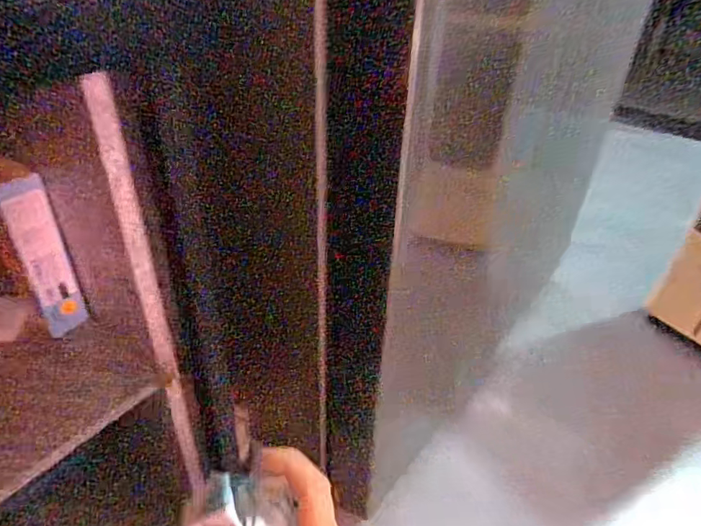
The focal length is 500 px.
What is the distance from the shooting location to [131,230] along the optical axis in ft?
1.38

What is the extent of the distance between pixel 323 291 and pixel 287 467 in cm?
31.3

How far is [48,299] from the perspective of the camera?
1.741 ft

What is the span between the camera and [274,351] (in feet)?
2.06

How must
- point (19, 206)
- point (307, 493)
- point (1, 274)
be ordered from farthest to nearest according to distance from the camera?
point (1, 274)
point (19, 206)
point (307, 493)

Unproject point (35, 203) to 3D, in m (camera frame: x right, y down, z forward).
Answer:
(-0.322, -0.060, 0.488)

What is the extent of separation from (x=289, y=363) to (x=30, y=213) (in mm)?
339

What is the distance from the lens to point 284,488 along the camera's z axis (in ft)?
0.98

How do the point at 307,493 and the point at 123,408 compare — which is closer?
the point at 307,493

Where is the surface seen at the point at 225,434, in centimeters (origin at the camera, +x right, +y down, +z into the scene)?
(-15.8, 21.6, 62.0)

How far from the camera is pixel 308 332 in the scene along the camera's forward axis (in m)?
0.63

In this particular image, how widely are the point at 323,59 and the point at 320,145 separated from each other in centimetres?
7.8

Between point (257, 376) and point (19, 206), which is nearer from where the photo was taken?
point (19, 206)

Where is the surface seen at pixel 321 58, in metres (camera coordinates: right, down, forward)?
(-0.026, -0.179, 0.440)

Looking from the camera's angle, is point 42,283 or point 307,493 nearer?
point 307,493

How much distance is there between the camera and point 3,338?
543mm

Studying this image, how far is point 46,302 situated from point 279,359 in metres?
0.28

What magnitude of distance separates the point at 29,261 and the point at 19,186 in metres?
0.08

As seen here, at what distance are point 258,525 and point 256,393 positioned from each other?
1.169 ft

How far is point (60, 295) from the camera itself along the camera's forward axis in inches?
21.37

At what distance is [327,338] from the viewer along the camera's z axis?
0.63m

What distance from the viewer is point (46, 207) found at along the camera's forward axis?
0.50 m

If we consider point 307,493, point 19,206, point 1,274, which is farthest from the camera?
point 1,274
